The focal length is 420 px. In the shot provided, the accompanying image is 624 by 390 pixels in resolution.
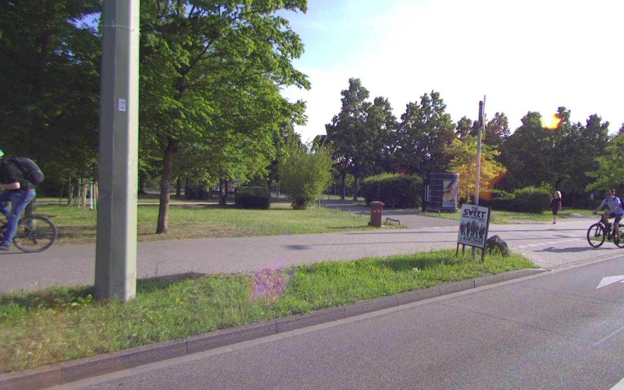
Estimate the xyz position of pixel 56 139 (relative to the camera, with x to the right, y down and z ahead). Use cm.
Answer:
(-544, -113, 933)

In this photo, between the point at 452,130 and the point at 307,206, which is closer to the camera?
the point at 307,206

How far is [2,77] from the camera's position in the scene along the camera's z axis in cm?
856

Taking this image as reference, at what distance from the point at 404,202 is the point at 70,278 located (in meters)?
28.2

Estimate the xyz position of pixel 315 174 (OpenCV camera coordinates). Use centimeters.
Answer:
(30, -131, 2824)

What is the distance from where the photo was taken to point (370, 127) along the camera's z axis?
45307 mm

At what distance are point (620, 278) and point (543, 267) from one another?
4.57 feet

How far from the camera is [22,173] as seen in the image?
7.53 metres

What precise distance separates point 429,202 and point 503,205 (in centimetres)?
1474

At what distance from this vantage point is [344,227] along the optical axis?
14103 millimetres

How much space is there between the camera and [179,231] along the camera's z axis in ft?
38.6

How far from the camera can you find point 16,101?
9.07 m

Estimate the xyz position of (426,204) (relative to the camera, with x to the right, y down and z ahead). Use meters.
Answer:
(7.94, 0.60, 28.26)

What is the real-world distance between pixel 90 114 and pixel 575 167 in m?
54.3

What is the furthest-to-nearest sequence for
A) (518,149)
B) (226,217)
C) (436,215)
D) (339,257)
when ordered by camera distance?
(518,149) → (436,215) → (226,217) → (339,257)

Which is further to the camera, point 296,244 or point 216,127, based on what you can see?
point 216,127

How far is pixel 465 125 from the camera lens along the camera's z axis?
49.5 metres

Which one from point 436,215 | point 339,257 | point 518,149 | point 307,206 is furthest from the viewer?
point 518,149

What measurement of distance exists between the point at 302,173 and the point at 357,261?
20.4m

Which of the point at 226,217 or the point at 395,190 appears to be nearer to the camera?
the point at 226,217

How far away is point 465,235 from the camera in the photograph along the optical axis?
899 cm

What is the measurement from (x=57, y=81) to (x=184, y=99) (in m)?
2.56

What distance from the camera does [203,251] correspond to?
8.54 metres
